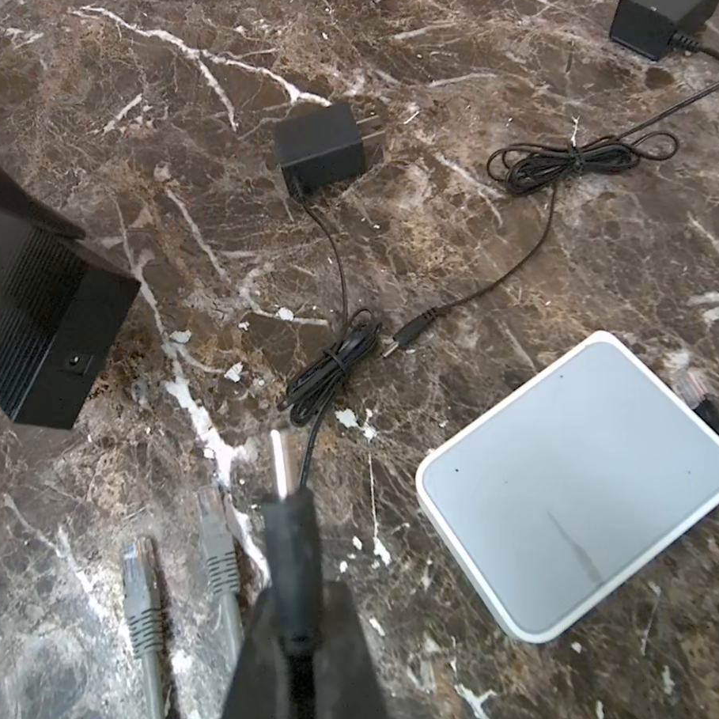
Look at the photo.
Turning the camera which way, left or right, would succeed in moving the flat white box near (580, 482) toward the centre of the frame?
Right.
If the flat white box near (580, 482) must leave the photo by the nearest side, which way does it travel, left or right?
Right.
